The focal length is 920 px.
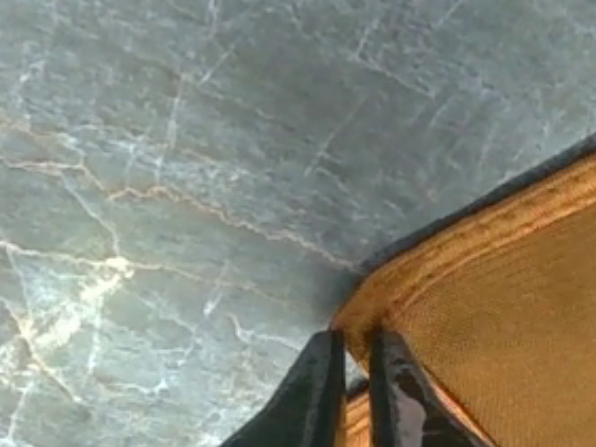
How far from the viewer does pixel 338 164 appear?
0.13m

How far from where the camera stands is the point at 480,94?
12.4cm

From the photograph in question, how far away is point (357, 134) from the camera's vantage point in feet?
0.42

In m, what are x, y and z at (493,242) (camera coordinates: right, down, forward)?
(0.031, 0.003, 0.142)

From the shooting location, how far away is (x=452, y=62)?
121mm

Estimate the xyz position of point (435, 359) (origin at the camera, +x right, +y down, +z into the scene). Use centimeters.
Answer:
(2.4, 2.4, 16.0)

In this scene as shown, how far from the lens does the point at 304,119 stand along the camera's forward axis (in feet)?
0.42

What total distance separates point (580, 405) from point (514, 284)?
0.04 m

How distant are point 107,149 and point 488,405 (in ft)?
0.28

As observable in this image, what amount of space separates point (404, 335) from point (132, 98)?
62 mm

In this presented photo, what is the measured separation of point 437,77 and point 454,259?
34mm

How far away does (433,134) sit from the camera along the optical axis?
0.13 meters

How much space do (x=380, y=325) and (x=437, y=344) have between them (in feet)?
0.04

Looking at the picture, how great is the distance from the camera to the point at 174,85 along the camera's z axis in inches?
4.92

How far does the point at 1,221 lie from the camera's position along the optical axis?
0.14 metres

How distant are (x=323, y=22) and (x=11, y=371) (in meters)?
0.09

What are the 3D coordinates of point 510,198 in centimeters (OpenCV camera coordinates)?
(3.2, -0.4, 13.6)

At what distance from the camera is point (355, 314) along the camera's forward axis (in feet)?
0.50
